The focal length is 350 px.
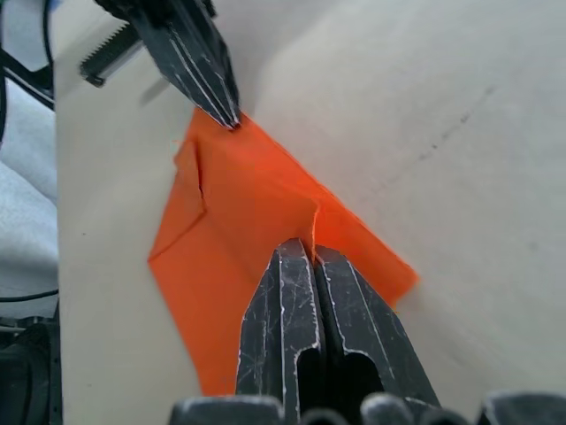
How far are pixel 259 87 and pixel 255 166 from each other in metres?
0.053

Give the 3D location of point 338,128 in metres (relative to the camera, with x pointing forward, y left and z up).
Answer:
(0.139, -0.022, 0.032)

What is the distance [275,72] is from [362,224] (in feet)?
0.314

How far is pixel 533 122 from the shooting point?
106 mm

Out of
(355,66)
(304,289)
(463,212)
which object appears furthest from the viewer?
(355,66)

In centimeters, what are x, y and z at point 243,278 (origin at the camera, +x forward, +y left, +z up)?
(12.4, 1.4, -2.4)

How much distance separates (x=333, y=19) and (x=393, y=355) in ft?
0.520

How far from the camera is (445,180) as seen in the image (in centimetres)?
11.2

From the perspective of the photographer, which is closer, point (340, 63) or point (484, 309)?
point (484, 309)

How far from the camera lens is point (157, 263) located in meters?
0.155

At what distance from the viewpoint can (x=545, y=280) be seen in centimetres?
8.9

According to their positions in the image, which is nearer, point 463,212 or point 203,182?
point 463,212

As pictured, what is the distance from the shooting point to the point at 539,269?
90 millimetres

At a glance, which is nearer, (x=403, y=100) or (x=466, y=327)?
(x=466, y=327)

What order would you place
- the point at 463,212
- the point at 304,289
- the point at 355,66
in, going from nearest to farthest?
the point at 304,289 < the point at 463,212 < the point at 355,66

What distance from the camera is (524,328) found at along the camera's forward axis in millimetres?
87

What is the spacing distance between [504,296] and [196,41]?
142 millimetres

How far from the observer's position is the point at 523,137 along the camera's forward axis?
105mm

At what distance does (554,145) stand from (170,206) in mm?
149

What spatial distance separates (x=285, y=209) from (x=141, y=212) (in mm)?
93

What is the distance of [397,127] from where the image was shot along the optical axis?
0.417 feet

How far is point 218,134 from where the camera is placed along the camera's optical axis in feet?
0.541

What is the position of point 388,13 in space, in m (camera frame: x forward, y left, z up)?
(0.150, -0.046, 0.086)
